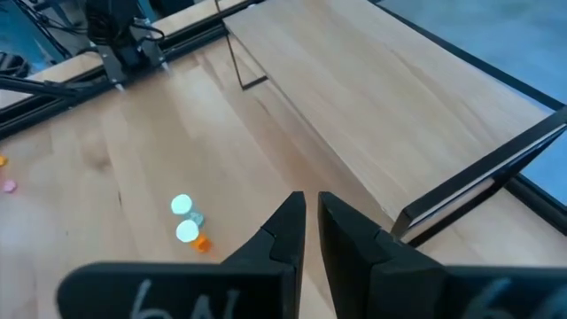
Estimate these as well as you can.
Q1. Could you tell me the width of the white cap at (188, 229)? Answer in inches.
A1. I'd estimate 1 inch.

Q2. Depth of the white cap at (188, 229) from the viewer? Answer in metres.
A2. I'd say 0.35 metres.

